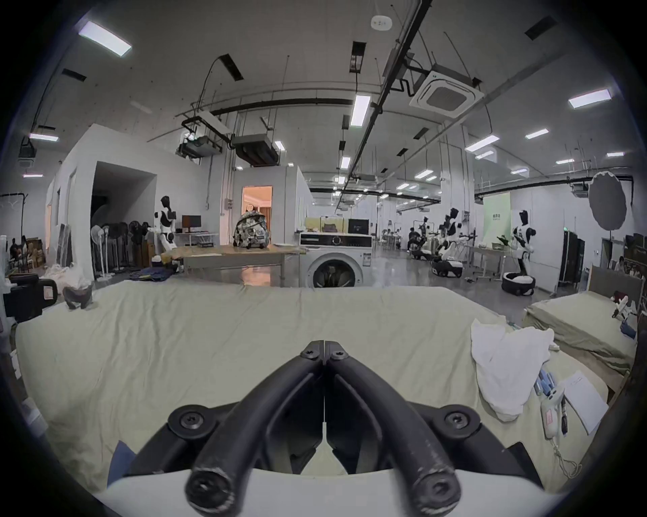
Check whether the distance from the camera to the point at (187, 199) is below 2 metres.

No.

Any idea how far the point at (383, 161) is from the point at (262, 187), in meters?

Approximately 5.51 metres.

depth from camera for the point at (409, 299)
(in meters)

About 0.83 metres from the camera.

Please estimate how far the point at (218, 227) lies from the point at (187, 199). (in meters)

That's roughly 1.39 metres.

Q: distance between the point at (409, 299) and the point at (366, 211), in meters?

About 7.46 metres apart.

